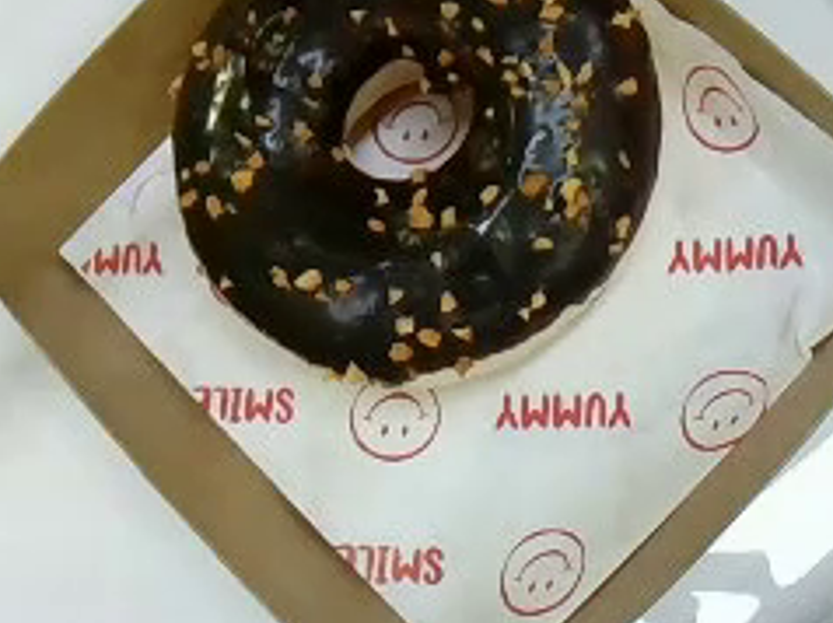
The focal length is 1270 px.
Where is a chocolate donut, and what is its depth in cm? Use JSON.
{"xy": [383, 281], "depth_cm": 21.7}
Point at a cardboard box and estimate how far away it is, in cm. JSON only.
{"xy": [103, 124], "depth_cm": 24.8}
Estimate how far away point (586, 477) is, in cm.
23.9
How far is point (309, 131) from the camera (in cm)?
22.7
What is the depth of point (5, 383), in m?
0.264
